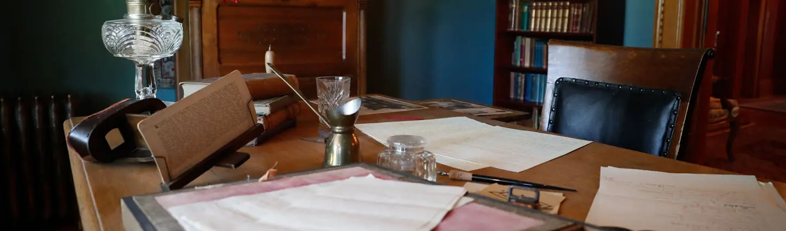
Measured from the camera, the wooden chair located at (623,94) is 274 cm away.
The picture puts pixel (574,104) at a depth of 288 cm.
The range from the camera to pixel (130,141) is 228 cm.
